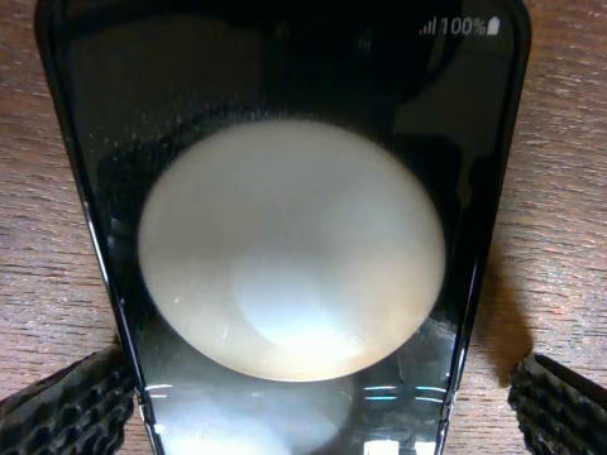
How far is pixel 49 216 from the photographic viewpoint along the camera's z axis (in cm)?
8.5

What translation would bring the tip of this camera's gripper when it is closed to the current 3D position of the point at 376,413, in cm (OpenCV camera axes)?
(1.1, 1.0, 0.0)

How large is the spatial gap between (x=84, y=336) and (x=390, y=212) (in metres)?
0.077

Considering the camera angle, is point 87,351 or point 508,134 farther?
point 87,351

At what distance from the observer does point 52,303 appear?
95mm

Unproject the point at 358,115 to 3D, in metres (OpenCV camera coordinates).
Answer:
(0.009, -0.018, 0.066)

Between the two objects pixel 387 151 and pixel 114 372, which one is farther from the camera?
pixel 114 372

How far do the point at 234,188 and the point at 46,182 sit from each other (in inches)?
1.56

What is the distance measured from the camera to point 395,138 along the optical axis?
0.220ft

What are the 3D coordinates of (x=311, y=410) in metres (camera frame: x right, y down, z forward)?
(0.002, 0.042, 0.095)

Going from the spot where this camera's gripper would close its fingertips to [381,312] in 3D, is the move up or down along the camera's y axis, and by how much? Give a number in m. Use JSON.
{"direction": "up", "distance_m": 0.017}

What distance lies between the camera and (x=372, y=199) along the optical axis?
0.070 m

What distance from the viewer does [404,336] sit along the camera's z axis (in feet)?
0.266

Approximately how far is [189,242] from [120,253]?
1.5cm

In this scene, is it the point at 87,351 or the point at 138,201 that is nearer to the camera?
the point at 138,201

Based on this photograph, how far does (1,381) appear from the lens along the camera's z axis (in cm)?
10.6

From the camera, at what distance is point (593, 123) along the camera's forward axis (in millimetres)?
70

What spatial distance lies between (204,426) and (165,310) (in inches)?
1.39

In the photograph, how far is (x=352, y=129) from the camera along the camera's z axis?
6.7 cm

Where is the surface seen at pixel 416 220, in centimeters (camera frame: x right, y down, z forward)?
(2.0, -0.1, 7.2)

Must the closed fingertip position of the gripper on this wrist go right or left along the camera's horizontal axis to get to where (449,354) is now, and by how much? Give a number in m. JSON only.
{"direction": "right", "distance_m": 0.026}

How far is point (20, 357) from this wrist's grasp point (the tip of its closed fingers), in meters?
0.074

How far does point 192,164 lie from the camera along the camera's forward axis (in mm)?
70
